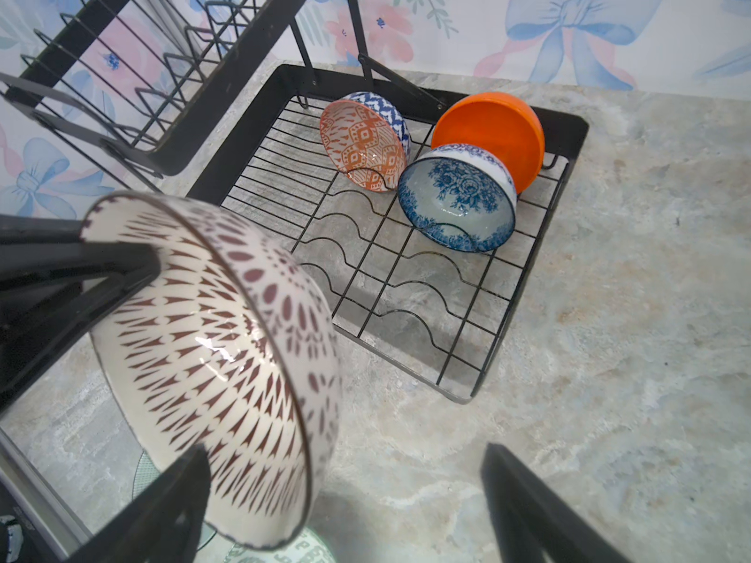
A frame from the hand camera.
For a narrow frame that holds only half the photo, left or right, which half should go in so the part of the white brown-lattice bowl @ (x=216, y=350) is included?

left

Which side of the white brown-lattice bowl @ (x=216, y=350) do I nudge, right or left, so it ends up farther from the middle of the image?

right

